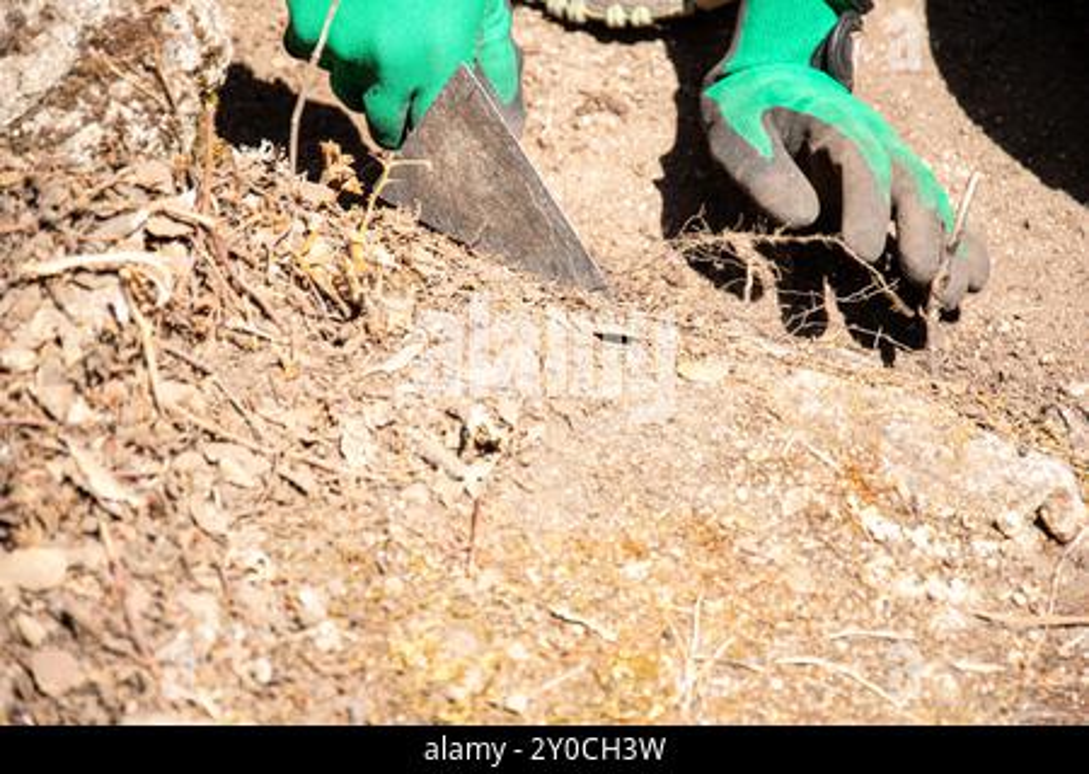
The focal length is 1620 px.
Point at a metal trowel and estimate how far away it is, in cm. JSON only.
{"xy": [487, 187], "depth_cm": 88.5}
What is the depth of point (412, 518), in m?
0.772
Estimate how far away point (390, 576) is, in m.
0.751
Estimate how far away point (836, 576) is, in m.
0.796
